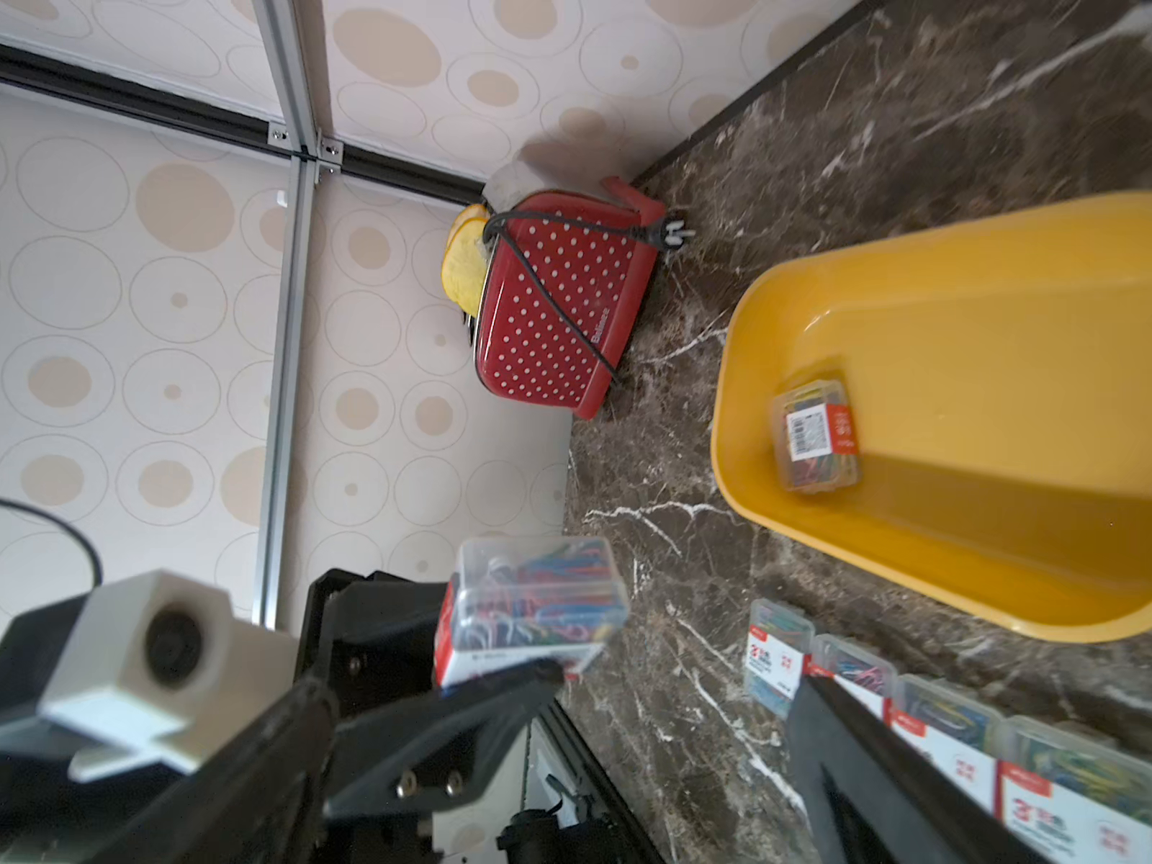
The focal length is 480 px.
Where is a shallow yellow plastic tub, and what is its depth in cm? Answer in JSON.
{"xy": [1037, 343], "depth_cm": 24.6}
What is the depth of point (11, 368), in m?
0.567
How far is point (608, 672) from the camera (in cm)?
61.9
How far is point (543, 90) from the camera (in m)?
0.539
